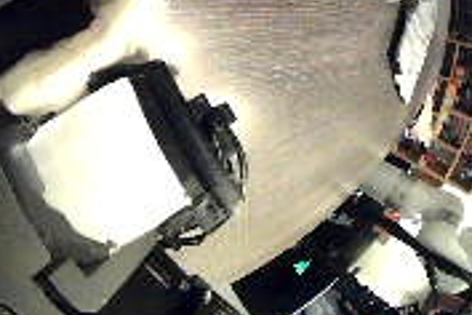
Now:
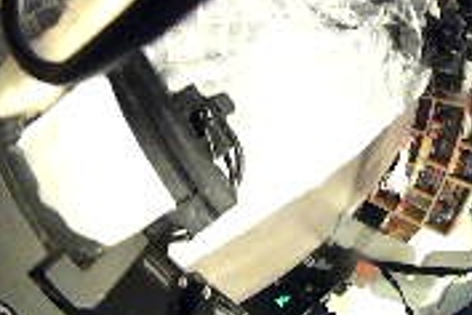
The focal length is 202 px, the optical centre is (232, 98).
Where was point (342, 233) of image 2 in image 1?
[375, 180]
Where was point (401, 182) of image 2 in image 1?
[425, 132]
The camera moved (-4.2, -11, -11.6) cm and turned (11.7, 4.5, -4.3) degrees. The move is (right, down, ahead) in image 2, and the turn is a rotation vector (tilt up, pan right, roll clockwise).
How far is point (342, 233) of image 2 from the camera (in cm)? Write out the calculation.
In image 1: (375, 180)
Lens distortion: too large to triangulate
Estimated depth ≈ 46.7 cm
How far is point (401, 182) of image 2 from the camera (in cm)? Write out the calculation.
In image 1: (425, 132)
Lens distortion: too large to triangulate
Estimated depth ≈ 131.9 cm
